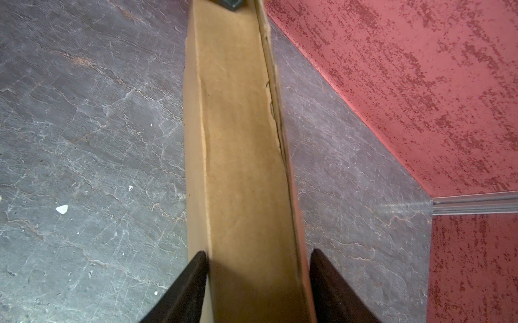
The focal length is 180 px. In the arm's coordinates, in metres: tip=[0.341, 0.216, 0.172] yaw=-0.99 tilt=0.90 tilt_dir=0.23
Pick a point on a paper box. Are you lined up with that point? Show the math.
Paper box: at (241, 140)
Going straight down, the gripper lands at: (253, 260)
Gap right in the image ≈ -0.010 m
Gap up in the image ≈ 0.061 m
Image right, in the arm's axes = (cos(yaw), sin(yaw)) = (cos(-0.99), sin(-0.99)) = (0.549, -0.836)
Image up, in the arm's axes = (-sin(yaw), cos(yaw)) = (0.836, 0.549)
Move = gap right × image right + gap up × image up = -0.010 × (0.549, -0.836) + 0.061 × (0.836, 0.549) = (0.046, 0.042) m
Target = tip + move = (0.341, 0.216) + (0.046, 0.042) = (0.387, 0.258) m
Distance to move = √(0.046² + 0.042²) = 0.062 m
Lined up (within 0.02 m)? 0.062 ≥ 0.02, so no
